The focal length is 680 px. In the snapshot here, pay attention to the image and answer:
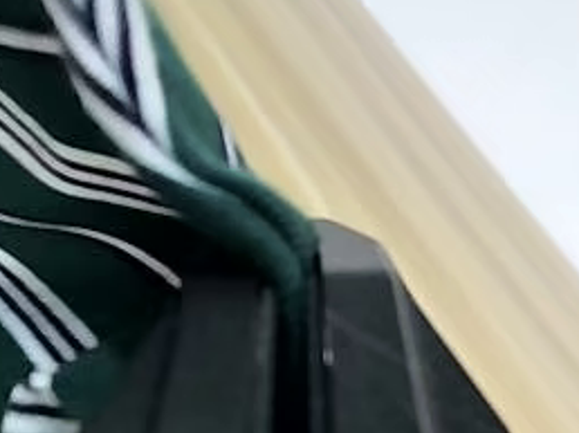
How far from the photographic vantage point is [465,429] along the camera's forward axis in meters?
0.063

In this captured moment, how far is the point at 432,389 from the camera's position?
0.065 m

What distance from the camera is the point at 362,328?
6.7 cm

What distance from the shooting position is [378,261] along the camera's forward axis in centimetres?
7.5

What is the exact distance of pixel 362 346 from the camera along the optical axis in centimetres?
6.5

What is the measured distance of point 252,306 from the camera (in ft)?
0.225
